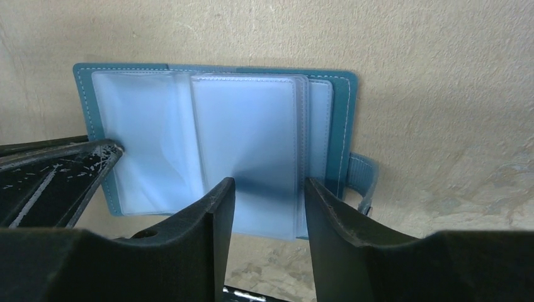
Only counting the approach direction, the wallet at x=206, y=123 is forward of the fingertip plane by 27 mm.
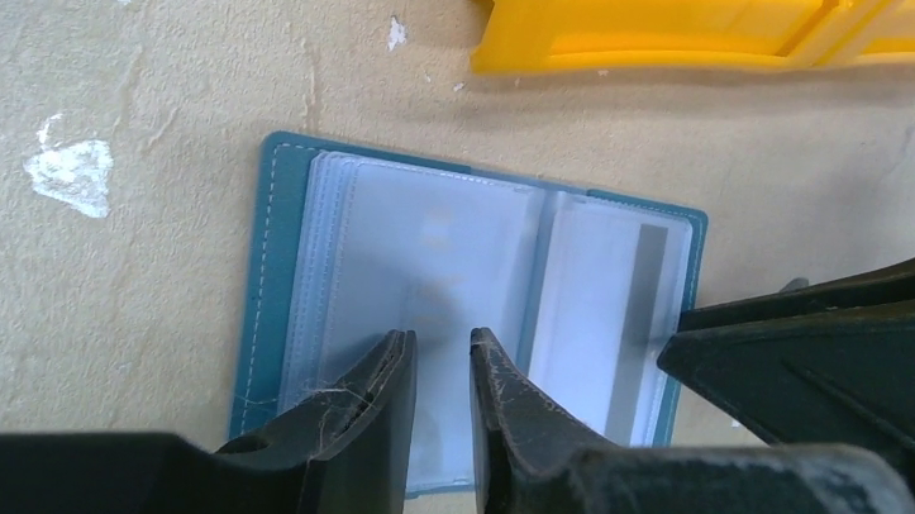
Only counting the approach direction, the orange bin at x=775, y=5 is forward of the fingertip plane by 68 mm.
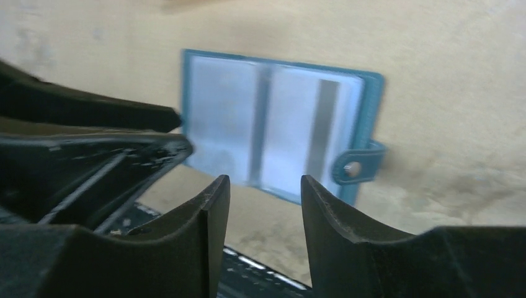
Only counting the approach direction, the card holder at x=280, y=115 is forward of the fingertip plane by 62 mm.
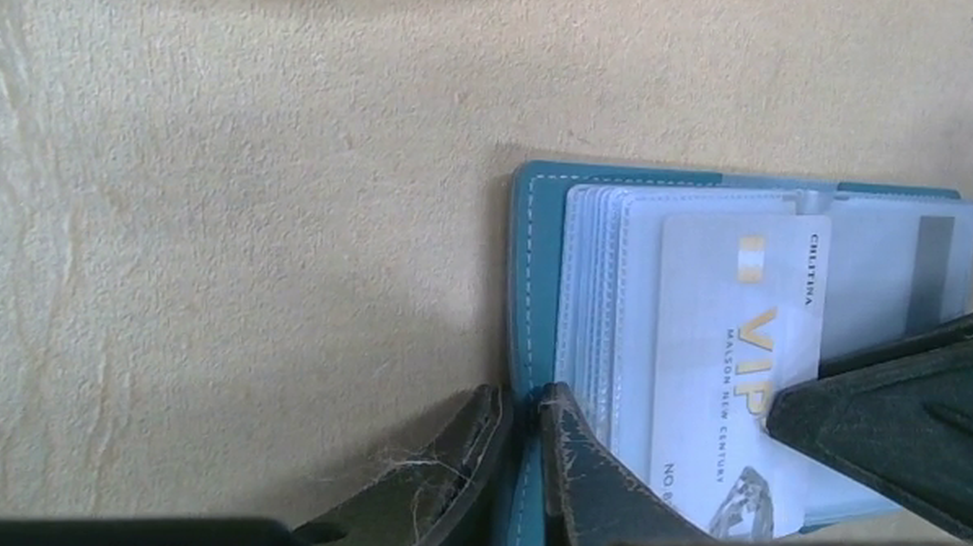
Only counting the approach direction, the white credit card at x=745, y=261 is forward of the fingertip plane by 36 mm.
